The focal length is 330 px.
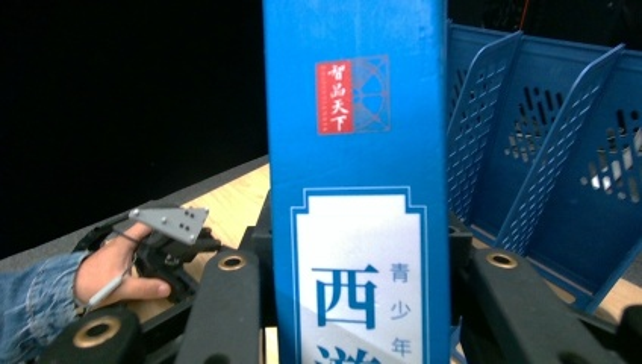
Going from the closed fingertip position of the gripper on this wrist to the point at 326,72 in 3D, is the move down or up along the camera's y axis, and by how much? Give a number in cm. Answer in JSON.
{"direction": "up", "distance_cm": 2.8}

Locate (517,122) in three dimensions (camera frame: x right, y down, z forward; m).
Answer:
(0.220, -0.067, 0.367)

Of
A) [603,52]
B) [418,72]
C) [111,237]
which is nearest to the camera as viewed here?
[418,72]

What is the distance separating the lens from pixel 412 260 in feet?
0.21

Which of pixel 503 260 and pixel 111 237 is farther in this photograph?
pixel 111 237

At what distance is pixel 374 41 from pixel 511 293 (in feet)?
0.17

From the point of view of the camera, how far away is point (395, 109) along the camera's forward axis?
6.2 centimetres

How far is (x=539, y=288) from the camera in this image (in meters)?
0.06

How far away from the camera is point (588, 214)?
1.152ft

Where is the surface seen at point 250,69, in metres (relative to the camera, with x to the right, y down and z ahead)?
(-0.297, -0.479, 1.400)

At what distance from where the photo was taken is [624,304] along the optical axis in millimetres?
378

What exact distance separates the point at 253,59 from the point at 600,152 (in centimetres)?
129.6

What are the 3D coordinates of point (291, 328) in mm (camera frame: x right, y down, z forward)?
(-6, 31, 69)

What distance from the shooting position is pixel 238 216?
552 mm

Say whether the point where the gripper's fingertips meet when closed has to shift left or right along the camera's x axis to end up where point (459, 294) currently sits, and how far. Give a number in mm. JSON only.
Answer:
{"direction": "right", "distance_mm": 23}

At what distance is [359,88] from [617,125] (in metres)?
0.35

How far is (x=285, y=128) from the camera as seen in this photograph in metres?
0.07

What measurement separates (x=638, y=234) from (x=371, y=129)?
40.4cm

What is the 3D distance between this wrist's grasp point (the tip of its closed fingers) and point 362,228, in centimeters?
4.7

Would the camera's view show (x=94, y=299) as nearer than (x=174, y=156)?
Yes

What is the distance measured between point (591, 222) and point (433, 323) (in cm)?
39.7

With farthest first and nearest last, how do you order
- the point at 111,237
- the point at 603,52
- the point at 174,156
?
the point at 174,156
the point at 111,237
the point at 603,52

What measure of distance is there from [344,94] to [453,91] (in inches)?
15.51

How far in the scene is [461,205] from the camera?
1.425 ft

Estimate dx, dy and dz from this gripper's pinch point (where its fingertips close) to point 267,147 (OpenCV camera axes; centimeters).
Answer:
(-27.8, -17.8, 156.0)

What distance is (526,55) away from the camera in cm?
32.9

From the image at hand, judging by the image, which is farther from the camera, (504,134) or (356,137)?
(504,134)
